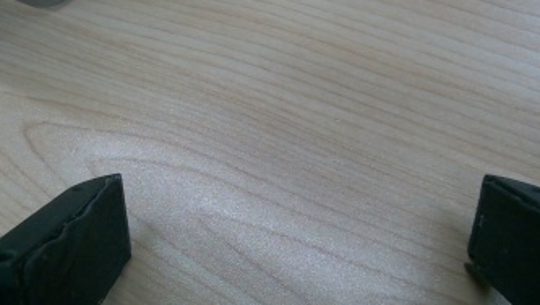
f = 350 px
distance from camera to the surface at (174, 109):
14.8 centimetres
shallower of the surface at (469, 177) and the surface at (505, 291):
the surface at (505, 291)
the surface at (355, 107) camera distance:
14.7 centimetres
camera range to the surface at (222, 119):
14.5 centimetres
